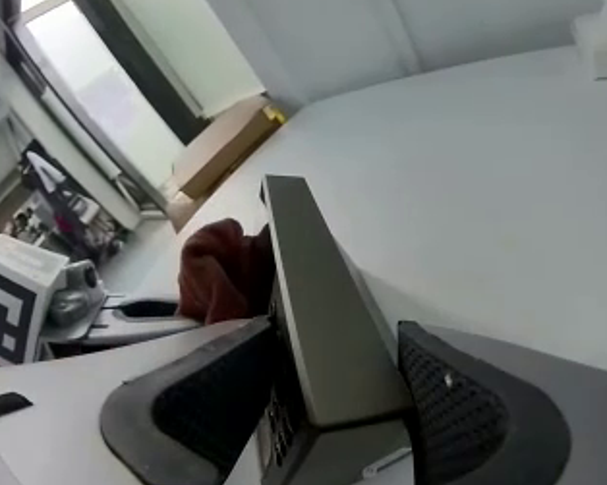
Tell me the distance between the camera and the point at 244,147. 63.5 cm.
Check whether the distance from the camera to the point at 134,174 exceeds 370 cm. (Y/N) N.
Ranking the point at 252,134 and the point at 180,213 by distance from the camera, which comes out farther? The point at 180,213.
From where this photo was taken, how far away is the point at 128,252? 349.2 cm.
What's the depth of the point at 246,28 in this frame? 53.9 cm.
